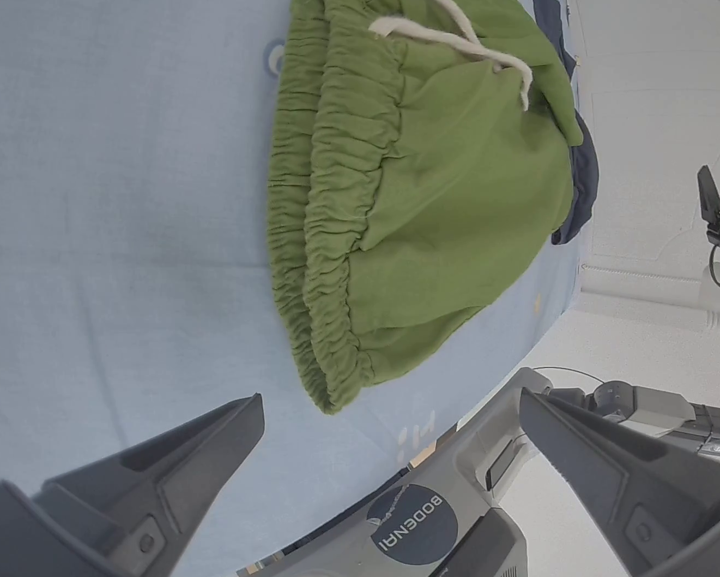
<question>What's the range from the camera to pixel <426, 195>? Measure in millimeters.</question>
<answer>125 mm</answer>
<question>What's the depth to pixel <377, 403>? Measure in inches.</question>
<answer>7.3 in</answer>
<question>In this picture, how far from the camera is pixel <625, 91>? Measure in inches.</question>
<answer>18.7 in</answer>
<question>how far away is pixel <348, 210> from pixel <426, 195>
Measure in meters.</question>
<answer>0.043 m</answer>
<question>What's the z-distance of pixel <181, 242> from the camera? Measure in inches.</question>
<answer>3.8 in</answer>
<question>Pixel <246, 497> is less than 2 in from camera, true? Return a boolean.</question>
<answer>false</answer>
